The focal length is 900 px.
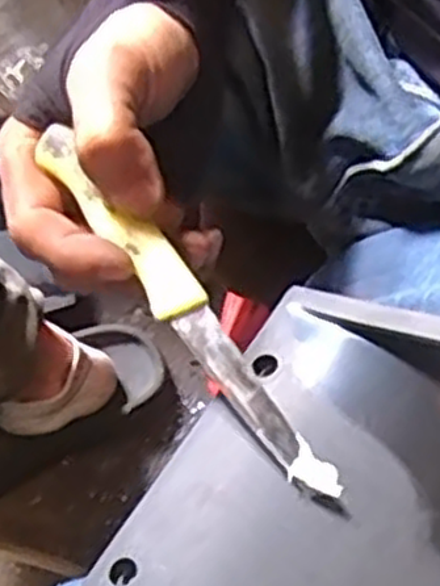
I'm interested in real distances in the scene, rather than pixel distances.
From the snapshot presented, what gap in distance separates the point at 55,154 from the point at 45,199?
0.017 metres

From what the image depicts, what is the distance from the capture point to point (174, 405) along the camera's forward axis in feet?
2.533

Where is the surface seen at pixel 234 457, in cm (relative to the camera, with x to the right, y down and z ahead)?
(0.5, 5.4, 28.9)

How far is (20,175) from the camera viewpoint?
31.9 cm

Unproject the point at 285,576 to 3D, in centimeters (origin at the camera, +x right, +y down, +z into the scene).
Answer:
(2.0, 8.7, 26.8)

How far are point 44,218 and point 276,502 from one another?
4.84 inches

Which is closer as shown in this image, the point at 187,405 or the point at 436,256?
the point at 436,256

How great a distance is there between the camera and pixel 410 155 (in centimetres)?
37.7

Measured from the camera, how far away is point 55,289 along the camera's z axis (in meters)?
0.756

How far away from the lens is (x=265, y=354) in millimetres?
312

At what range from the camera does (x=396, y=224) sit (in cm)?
41.5

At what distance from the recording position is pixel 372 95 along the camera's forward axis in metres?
0.390

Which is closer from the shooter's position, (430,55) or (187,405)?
(430,55)

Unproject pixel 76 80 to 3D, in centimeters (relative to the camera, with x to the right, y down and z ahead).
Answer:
(-4.8, -7.0, 30.9)

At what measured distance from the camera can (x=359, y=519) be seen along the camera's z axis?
10.81 inches

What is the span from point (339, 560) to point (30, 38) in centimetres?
24.6

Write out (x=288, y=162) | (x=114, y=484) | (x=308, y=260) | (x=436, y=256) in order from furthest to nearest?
1. (x=114, y=484)
2. (x=308, y=260)
3. (x=288, y=162)
4. (x=436, y=256)

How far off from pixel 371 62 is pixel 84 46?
0.127m

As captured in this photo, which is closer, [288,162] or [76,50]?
[76,50]

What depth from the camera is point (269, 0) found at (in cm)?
43.9

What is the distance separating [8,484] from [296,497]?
1.634 feet

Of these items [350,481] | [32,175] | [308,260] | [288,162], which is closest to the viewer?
[350,481]

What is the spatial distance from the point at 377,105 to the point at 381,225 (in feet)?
0.186
